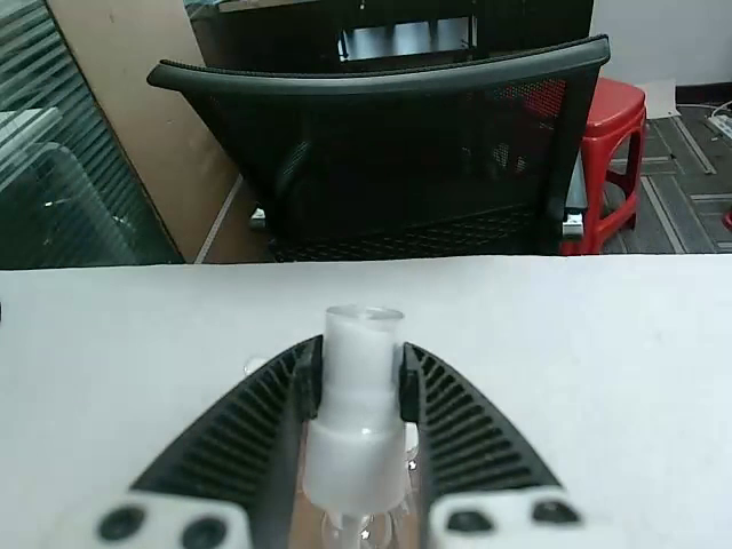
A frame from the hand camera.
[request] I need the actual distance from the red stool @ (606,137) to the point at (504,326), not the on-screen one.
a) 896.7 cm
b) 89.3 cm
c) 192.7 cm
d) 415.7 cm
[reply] b) 89.3 cm
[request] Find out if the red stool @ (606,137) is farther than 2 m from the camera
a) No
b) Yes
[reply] a) No
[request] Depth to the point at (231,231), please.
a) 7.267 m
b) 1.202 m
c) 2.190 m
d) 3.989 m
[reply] b) 1.202 m
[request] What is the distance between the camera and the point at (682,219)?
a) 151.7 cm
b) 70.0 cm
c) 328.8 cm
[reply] a) 151.7 cm
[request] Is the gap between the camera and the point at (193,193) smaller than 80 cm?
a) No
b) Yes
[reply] a) No
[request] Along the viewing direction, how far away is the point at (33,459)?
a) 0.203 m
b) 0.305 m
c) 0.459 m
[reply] c) 0.459 m
